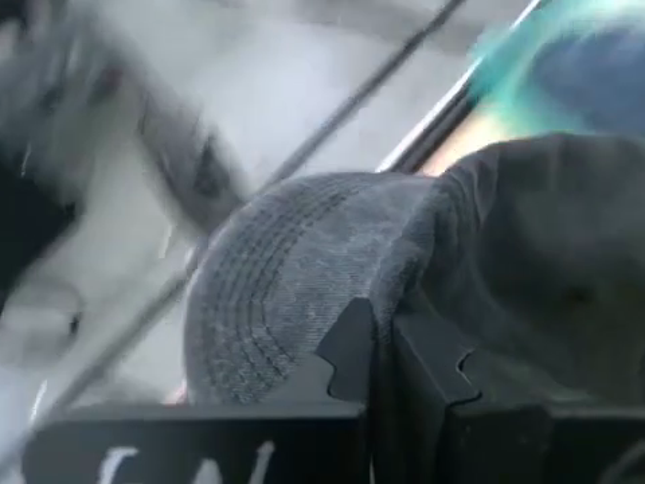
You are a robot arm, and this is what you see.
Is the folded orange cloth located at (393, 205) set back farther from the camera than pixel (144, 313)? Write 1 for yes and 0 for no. I'd need a view that shows the folded orange cloth, and this one doesn't.
Give the pixel coordinates of the stitched brim. (270, 296)
